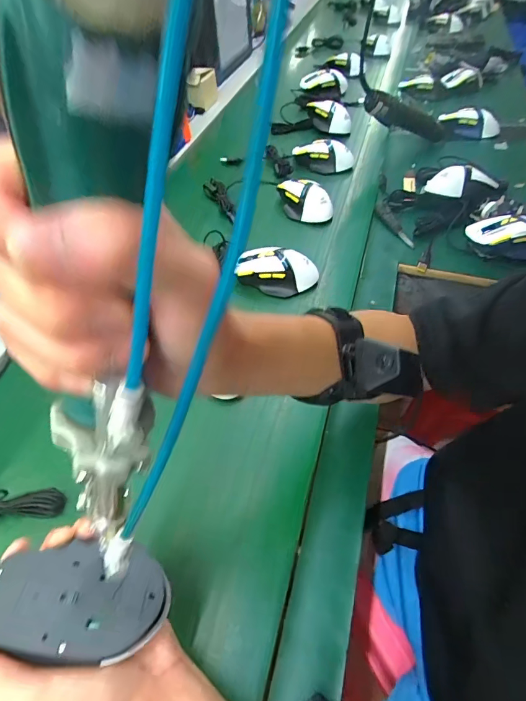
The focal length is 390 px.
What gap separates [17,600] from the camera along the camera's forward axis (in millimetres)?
239

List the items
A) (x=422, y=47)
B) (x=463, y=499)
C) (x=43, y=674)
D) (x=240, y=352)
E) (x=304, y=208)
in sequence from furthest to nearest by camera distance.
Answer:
(x=422, y=47), (x=304, y=208), (x=463, y=499), (x=43, y=674), (x=240, y=352)

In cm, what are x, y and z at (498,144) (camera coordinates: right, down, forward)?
(49.3, -43.2, 81.6)

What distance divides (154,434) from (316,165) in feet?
2.328

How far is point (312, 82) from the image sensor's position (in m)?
1.003

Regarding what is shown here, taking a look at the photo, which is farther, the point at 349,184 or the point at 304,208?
the point at 349,184

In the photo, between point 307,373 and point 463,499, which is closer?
point 307,373

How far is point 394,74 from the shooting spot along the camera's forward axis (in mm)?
1343

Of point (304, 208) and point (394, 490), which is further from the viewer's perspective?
point (304, 208)

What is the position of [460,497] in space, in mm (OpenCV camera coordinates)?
(211, 157, 415)

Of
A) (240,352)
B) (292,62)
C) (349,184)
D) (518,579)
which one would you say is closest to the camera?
(240,352)

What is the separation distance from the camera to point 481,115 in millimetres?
823

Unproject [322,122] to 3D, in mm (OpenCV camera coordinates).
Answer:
(134, -515, 880)

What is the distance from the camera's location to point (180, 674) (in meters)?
0.250

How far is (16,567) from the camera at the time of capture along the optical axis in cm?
25.4

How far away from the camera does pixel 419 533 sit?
19.58 inches

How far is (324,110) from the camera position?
2.847 feet

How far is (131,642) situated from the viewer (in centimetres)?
23.5

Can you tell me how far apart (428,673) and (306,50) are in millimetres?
1709

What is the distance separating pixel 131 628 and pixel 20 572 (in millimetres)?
82

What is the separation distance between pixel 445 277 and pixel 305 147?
0.392 meters

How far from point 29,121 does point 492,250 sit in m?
0.608

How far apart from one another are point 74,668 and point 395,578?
42.5 centimetres
